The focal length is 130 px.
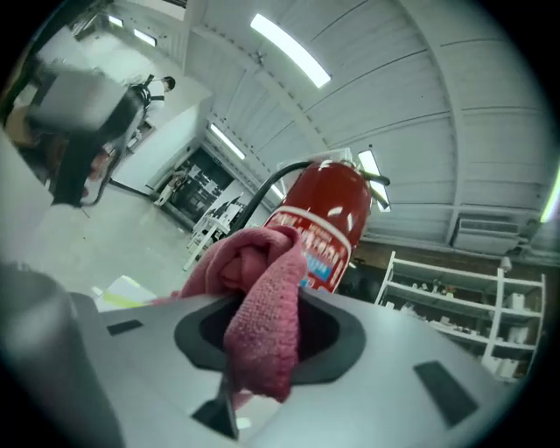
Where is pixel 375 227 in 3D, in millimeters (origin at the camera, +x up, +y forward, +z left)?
(-87, 3179, -2688)

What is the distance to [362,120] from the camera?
1.474 meters

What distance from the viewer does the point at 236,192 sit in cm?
510.1

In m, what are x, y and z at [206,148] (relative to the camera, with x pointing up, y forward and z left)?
(2.906, 4.336, 2.736)

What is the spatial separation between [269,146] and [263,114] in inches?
33.83

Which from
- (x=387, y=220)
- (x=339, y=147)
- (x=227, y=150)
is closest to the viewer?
(x=339, y=147)

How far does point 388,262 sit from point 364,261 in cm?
67.7

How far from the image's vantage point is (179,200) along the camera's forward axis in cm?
431.5

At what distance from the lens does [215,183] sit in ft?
15.696

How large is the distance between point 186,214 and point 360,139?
5.618 metres

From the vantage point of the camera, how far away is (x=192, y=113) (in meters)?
2.310

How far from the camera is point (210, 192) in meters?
4.740

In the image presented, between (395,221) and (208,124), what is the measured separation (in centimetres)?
603.7

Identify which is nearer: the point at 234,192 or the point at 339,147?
the point at 339,147

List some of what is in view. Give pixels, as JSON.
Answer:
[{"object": "cloth", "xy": [262, 306]}, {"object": "extinguisher", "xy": [323, 228]}]

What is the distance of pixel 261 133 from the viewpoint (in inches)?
112.16

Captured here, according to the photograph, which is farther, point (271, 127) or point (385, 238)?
point (385, 238)

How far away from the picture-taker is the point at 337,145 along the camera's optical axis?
2.100 metres
